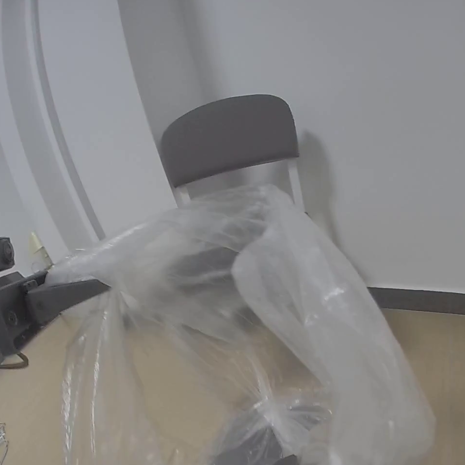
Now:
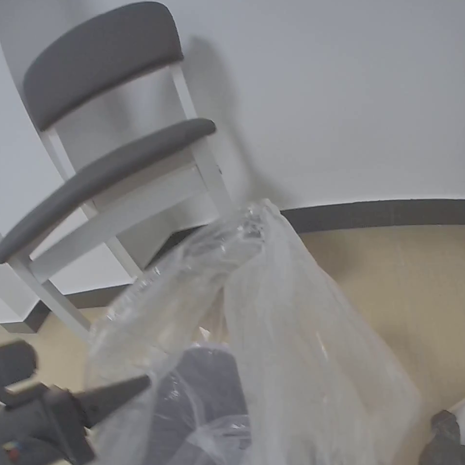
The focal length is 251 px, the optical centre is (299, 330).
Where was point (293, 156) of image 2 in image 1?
[375, 245]
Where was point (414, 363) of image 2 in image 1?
[442, 437]
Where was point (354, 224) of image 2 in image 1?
[416, 307]
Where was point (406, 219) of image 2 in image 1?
[461, 309]
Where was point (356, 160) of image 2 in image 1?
[426, 256]
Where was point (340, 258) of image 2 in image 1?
[400, 336]
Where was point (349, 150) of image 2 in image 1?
[422, 247]
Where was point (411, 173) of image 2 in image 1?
out of view
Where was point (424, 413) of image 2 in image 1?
out of view
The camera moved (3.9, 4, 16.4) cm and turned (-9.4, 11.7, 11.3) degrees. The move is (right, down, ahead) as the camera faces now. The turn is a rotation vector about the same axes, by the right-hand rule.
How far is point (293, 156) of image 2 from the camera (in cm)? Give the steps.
Same point in image 1: (375, 245)
Lens distortion: too large to triangulate
Depth by eye ≈ 63.5 cm
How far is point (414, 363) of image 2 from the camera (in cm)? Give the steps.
Same point in image 1: (442, 437)
Lens distortion: too large to triangulate
Depth by eye ≈ 47.3 cm
